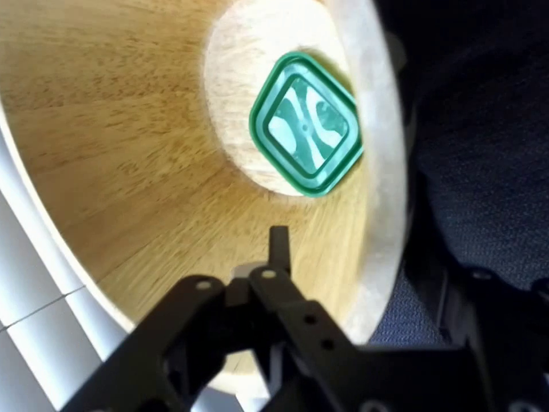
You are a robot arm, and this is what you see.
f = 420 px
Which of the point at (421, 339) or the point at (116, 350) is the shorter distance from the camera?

The point at (116, 350).

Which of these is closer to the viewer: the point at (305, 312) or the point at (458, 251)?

The point at (305, 312).

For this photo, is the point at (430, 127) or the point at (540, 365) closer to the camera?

The point at (540, 365).

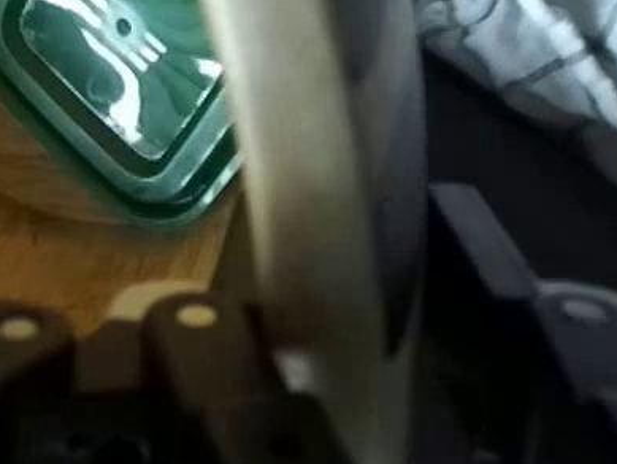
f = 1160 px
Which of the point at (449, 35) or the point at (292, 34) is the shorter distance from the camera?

The point at (292, 34).

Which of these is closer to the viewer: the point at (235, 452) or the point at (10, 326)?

The point at (235, 452).

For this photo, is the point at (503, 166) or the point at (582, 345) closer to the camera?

The point at (582, 345).

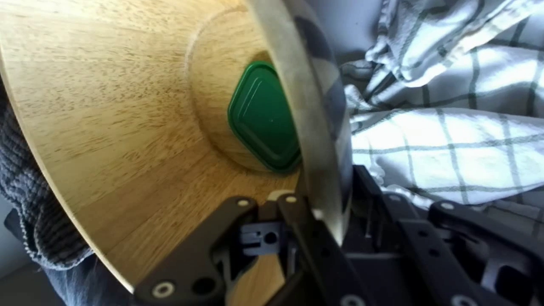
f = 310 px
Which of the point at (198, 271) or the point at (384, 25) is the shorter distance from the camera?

The point at (198, 271).

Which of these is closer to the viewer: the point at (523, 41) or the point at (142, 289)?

The point at (142, 289).

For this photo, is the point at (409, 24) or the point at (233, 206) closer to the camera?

The point at (233, 206).

